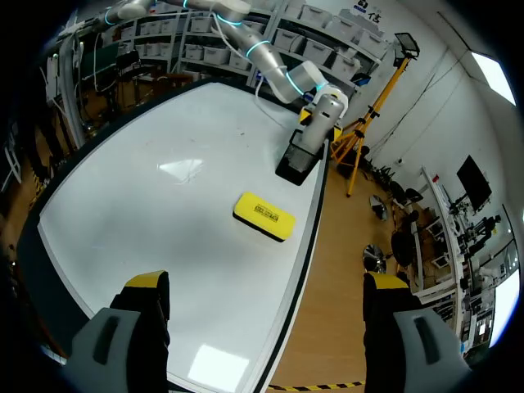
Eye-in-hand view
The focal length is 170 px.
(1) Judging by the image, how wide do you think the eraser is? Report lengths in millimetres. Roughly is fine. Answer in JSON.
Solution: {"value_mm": 54}
